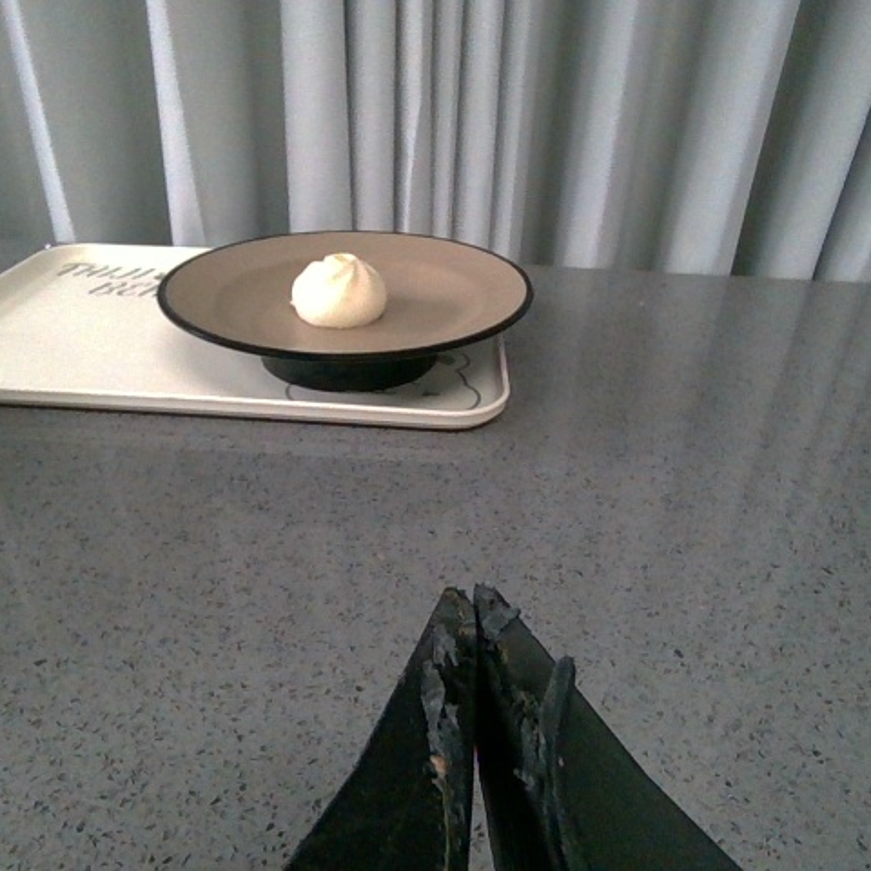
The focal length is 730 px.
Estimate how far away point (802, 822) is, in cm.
20.3
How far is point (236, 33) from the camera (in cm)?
59.3
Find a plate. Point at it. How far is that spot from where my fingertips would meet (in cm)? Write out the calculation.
Where the fingertips would meet: pixel (450, 607), depth ~ 10.0 cm
Plate: pixel (456, 294), depth ~ 47.6 cm
Ahead = object depth - fingertip depth = 47.6 - 10.0 = 37.6 cm
Right of the fingertips ~ 3.3 cm
Down from the fingertips ~ -12.1 cm
Total distance = sqrt(ahead**2 + right**2 + down**2) = sqrt(37.6**2 + 3.3**2 + (-12.1)**2) = 39.6 cm
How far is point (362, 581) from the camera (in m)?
0.287
